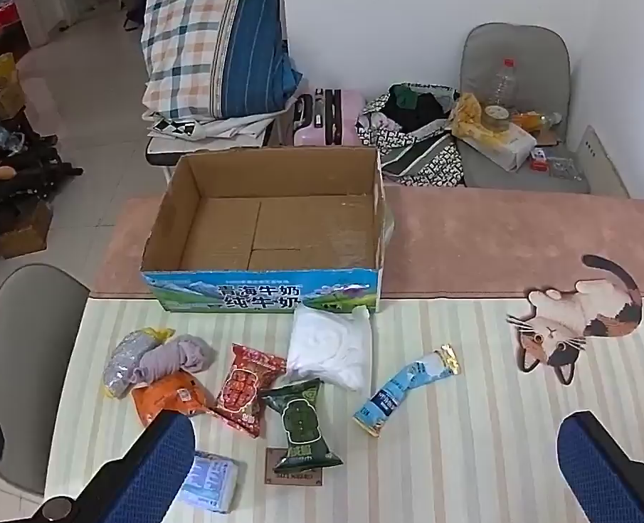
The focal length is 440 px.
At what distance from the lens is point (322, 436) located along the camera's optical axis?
515mm

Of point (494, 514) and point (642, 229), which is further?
point (642, 229)

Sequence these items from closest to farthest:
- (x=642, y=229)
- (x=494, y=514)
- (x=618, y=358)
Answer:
(x=494, y=514) → (x=618, y=358) → (x=642, y=229)

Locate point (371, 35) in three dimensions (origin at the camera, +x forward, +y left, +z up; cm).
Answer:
(122.0, -13.5, 69.7)

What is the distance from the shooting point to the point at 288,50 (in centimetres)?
128.7

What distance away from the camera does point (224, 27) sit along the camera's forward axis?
1.186 metres

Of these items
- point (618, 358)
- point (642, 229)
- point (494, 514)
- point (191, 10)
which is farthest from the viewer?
point (191, 10)

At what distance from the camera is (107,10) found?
3581mm

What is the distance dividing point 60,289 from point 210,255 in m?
0.268

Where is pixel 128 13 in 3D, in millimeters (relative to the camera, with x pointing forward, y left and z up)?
(3062, 1709, 2116)

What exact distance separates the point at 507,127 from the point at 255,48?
0.783 metres

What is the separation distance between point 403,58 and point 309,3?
34.6 cm

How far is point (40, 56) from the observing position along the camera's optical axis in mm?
3129

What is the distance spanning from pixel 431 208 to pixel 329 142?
584mm

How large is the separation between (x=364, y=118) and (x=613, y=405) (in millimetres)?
1030

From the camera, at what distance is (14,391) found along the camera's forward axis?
0.506 m

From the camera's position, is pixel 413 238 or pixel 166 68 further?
pixel 166 68

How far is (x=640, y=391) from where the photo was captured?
49.7cm

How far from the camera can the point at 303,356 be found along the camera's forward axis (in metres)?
0.531

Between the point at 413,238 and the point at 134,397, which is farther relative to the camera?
the point at 413,238

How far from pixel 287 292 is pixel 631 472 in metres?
0.512

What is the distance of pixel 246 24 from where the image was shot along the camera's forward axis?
1.196m

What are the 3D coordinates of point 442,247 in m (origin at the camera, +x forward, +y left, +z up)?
(0.675, -0.189, 0.023)
